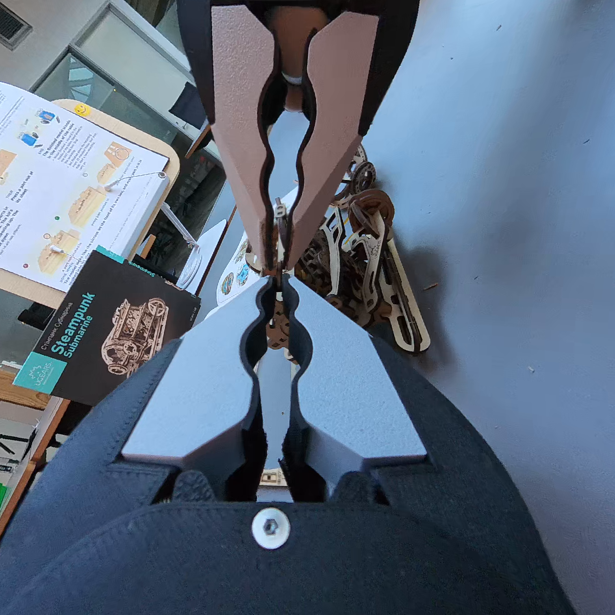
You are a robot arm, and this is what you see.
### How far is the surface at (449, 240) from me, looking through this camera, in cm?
20

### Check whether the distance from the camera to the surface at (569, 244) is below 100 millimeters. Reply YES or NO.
NO

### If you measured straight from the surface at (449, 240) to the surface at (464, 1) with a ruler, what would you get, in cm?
28

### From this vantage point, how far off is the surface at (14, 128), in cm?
46

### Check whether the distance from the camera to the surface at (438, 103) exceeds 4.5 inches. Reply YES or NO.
YES

